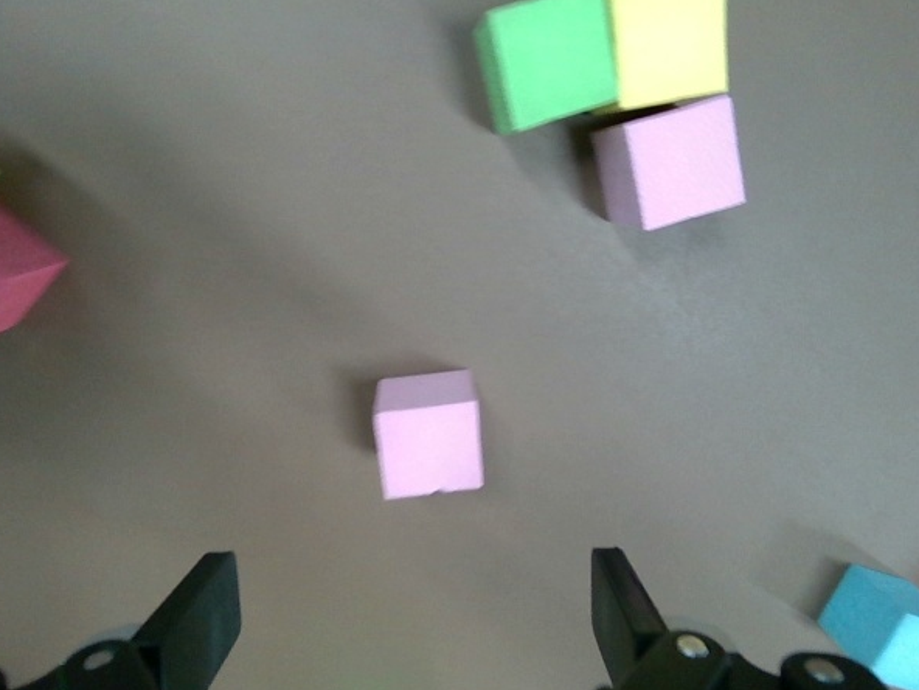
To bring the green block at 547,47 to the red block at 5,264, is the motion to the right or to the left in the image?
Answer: Left.
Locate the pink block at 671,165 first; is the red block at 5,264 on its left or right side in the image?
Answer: Left.
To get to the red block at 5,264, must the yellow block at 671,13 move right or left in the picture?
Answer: Left.
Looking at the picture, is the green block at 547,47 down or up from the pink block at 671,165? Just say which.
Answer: Up.
